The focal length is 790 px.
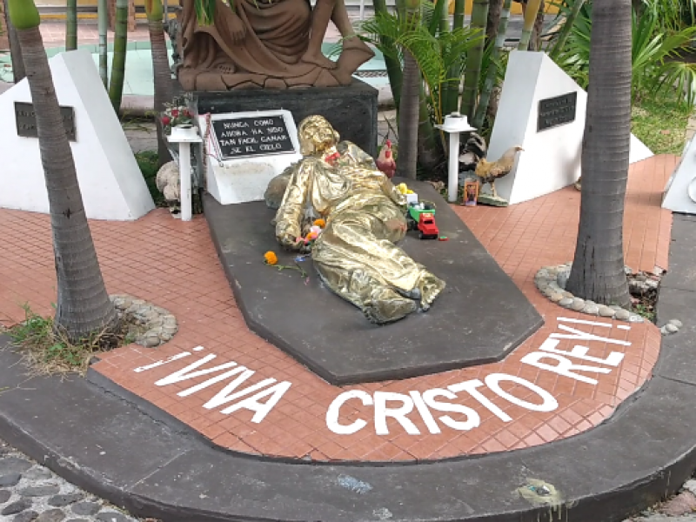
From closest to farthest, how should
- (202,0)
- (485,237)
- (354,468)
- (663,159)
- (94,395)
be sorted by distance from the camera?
1. (354,468)
2. (94,395)
3. (202,0)
4. (485,237)
5. (663,159)

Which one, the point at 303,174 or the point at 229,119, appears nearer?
the point at 303,174

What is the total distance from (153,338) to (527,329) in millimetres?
2413

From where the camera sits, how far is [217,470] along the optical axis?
151 inches

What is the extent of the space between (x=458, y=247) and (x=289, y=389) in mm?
2284

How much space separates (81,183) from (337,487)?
484 centimetres

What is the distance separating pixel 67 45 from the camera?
8.98m

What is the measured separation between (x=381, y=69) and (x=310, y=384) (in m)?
12.5

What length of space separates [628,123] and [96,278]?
3.61 meters

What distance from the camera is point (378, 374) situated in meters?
4.57

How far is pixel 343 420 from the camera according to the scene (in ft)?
13.8

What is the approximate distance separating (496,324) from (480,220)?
2.53 meters

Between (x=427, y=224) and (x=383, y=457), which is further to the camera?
(x=427, y=224)

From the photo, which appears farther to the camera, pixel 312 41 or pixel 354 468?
pixel 312 41

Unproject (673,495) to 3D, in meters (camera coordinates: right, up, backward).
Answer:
(1.65, -1.19, -4.00)

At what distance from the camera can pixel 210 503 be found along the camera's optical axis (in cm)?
362

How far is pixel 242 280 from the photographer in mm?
5680

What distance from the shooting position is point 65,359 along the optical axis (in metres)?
4.87

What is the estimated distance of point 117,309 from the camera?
544 centimetres

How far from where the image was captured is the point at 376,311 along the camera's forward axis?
4.98 meters

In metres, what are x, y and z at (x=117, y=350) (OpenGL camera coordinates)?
(-1.45, -0.56, -4.97)

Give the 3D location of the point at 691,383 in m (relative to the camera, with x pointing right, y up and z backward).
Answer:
(2.02, -0.72, -4.63)

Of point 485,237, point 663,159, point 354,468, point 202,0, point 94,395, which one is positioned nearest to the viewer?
point 354,468
